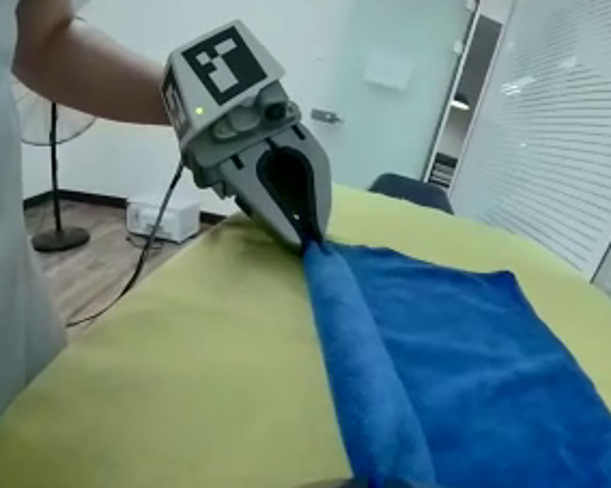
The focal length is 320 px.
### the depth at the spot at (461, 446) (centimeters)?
11.4cm

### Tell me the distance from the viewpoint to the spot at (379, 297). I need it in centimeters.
24.3cm

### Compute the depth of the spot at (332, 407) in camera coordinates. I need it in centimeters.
13.2cm

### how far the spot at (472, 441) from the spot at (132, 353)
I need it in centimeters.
16.6cm

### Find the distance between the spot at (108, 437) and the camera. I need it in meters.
0.102m

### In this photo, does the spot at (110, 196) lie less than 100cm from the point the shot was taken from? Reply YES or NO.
NO

